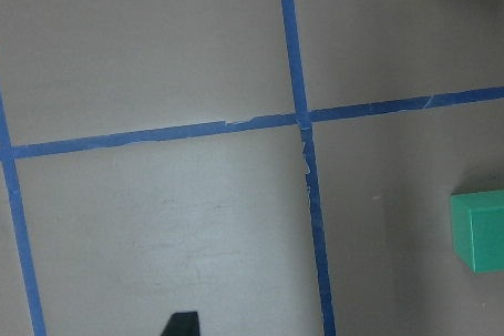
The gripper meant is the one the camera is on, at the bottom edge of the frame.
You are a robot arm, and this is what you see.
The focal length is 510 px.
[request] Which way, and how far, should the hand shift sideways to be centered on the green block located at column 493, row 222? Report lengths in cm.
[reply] In the left-right direction, the green block located at column 493, row 222 is displaced from the claw by 12 cm to the right.
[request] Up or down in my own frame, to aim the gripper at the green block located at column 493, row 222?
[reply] In gripper coordinates, the vertical direction toward the green block located at column 493, row 222 is down.
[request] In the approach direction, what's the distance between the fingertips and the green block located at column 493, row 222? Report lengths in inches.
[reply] In the gripper's forward direction, the gap from the tips to the green block located at column 493, row 222 measures 9 in.
